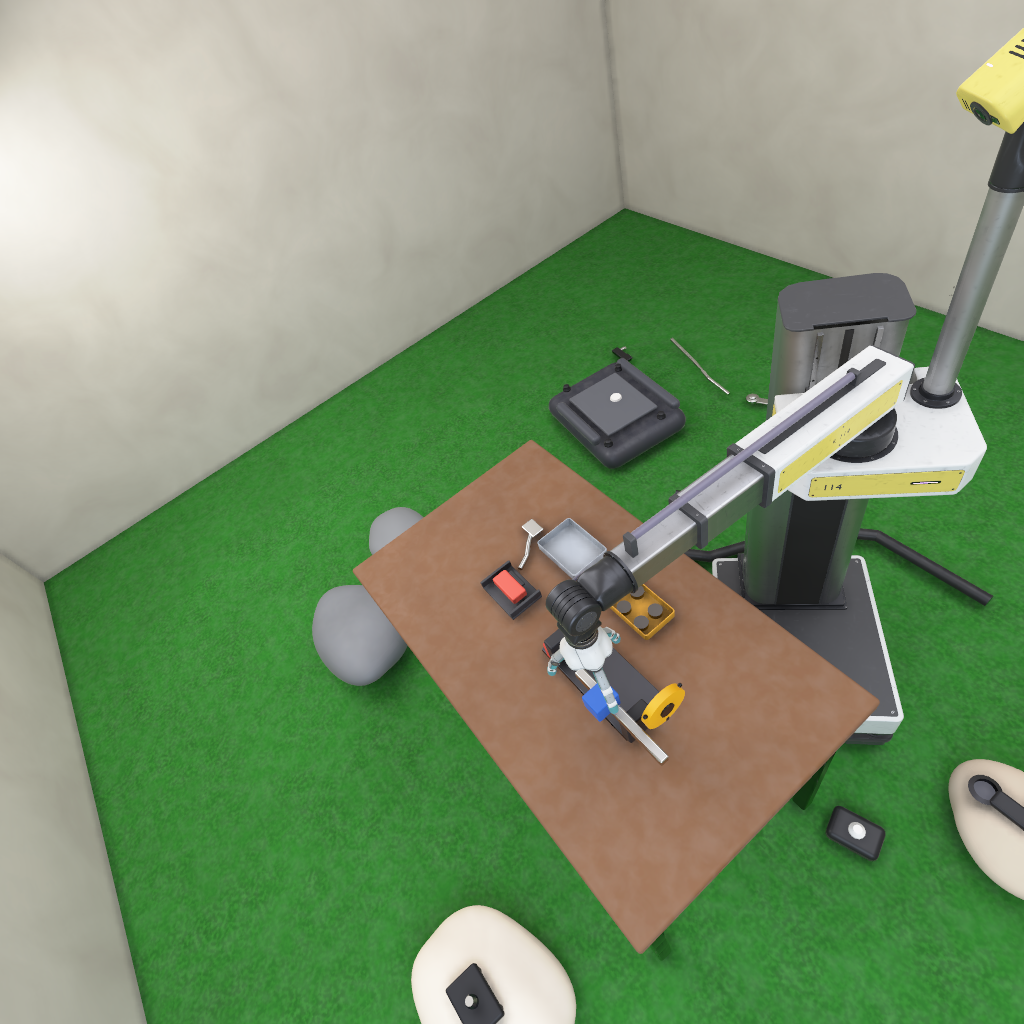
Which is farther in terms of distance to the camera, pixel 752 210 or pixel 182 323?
pixel 752 210

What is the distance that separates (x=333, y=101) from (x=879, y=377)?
9.589 ft

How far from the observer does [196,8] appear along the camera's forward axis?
252.4 cm

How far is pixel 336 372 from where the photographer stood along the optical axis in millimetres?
3753

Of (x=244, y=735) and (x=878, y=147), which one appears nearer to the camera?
(x=244, y=735)

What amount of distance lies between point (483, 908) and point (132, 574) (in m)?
2.480

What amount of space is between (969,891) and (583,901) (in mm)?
1048

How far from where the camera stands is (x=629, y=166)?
4.132 meters

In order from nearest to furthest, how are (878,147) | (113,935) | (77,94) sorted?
(113,935)
(77,94)
(878,147)

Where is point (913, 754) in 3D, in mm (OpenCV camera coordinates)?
(1230, 743, 1940)

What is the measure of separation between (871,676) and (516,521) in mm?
1144

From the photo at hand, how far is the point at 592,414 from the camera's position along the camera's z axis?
9.805 ft

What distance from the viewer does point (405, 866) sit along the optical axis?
2.079m

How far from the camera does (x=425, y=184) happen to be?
3468mm

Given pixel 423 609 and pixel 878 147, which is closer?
pixel 423 609

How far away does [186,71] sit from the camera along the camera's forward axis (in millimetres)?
2609

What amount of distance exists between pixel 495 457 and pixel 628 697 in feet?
6.239

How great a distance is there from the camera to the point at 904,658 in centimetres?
212.0

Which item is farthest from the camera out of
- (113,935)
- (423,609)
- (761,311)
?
(761,311)

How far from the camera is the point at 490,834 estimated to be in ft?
6.823

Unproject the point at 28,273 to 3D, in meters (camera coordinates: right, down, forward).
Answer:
(-2.025, -0.999, 2.652)

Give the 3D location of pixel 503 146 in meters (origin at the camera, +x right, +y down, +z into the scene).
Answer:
(-0.049, -2.091, 3.622)

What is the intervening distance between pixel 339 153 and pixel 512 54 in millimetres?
1113
